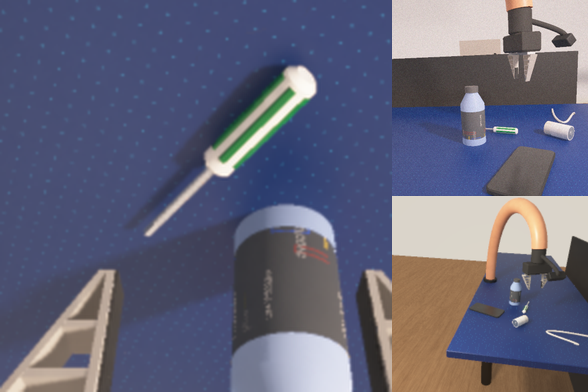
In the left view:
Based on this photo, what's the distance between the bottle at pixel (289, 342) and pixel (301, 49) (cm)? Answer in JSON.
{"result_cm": 12.4}
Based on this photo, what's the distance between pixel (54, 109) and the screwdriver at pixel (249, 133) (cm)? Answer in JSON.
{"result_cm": 9.0}
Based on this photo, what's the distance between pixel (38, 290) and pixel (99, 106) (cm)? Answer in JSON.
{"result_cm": 15.5}
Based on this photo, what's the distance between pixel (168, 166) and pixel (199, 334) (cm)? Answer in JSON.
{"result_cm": 15.4}
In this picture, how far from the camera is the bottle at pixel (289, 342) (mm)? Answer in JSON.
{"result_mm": 254}
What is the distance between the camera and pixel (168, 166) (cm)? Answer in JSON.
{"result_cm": 29.9}
